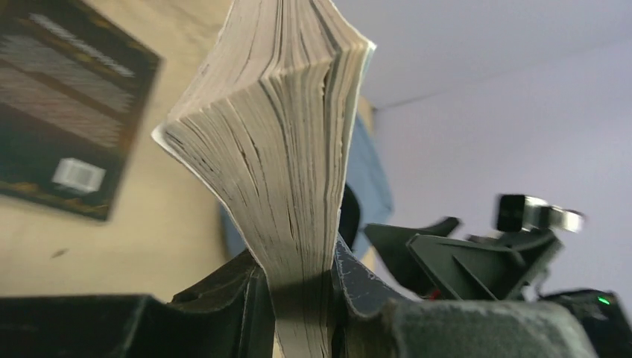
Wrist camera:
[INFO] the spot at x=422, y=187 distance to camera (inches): 34.4
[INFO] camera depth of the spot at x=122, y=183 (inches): 13.4
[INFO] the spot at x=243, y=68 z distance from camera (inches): 2.8
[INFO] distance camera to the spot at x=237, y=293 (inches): 2.9
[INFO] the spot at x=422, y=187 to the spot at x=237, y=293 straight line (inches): 33.6
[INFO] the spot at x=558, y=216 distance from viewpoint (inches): 12.1
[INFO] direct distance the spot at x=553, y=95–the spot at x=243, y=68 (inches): 36.3
